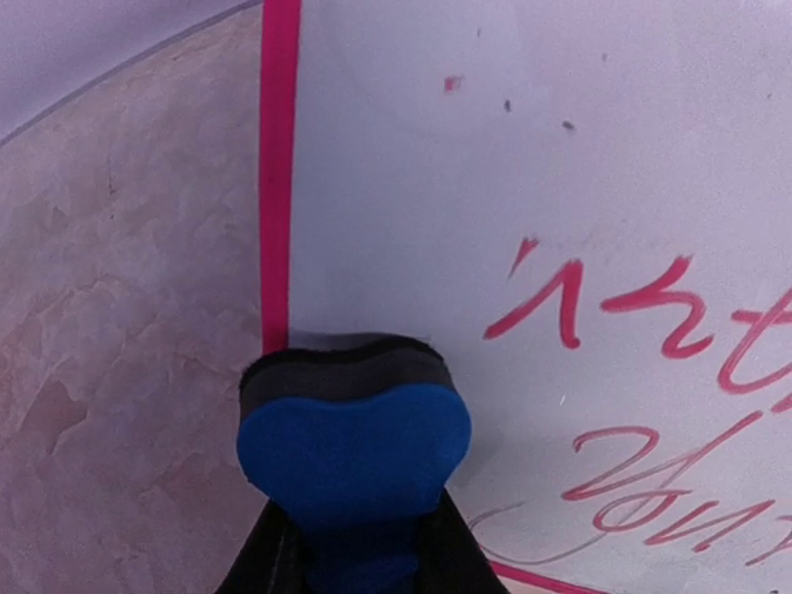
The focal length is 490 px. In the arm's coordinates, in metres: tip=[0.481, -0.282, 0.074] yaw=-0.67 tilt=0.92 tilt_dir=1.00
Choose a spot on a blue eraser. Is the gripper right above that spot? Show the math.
Blue eraser: at (353, 436)
Where the gripper would land: (357, 505)
Offset right in the image ≈ 0.003 m
Offset up in the image ≈ 0.012 m
Image right, in the arm's axes = (cos(yaw), sin(yaw)) = (cos(-0.67), sin(-0.67)) = (0.784, -0.621)
Image up, in the arm's axes = (-sin(yaw), cos(yaw)) = (0.621, 0.784)
Move = offset right · image right + offset up · image up = 0.003 · (0.784, -0.621) + 0.012 · (0.621, 0.784) = (0.010, 0.008) m
Goal = tip + move = (0.481, -0.282) + (0.010, 0.008) = (0.491, -0.274) m
Length of the move = √(0.010² + 0.008²) = 0.013 m
Lined up (within 0.02 m)? 0.013 < 0.02, so yes
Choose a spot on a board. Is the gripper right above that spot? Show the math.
Board: at (502, 181)
Where the gripper would land: (357, 505)
Offset right in the image ≈ 0.030 m
Offset up in the image ≈ 0.047 m
Image right, in the arm's axes = (cos(yaw), sin(yaw)) = (cos(-0.67), sin(-0.67)) = (0.784, -0.621)
Image up, in the arm's axes = (-sin(yaw), cos(yaw)) = (0.621, 0.784)
Move = offset right · image right + offset up · image up = 0.030 · (0.784, -0.621) + 0.047 · (0.621, 0.784) = (0.053, 0.018) m
Goal = tip + move = (0.481, -0.282) + (0.053, 0.018) = (0.534, -0.264) m
Length of the move = √(0.053² + 0.018²) = 0.056 m
Lined up (within 0.02 m)? 0.056 ≥ 0.02, so no
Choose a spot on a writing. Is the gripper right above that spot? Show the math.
Writing: at (654, 298)
Where the gripper would land: (357, 505)
Offset right in the image ≈ 0.058 m
Offset up in the image ≈ 0.030 m
Image right, in the arm's axes = (cos(yaw), sin(yaw)) = (cos(-0.67), sin(-0.67)) = (0.784, -0.621)
Image up, in the arm's axes = (-sin(yaw), cos(yaw)) = (0.621, 0.784)
Move = offset right · image right + offset up · image up = 0.058 · (0.784, -0.621) + 0.030 · (0.621, 0.784) = (0.064, -0.012) m
Goal = tip + move = (0.481, -0.282) + (0.064, -0.012) = (0.545, -0.294) m
Length of the move = √(0.064² + (-0.012)²) = 0.065 m
Lined up (within 0.02 m)? 0.065 ≥ 0.02, so no
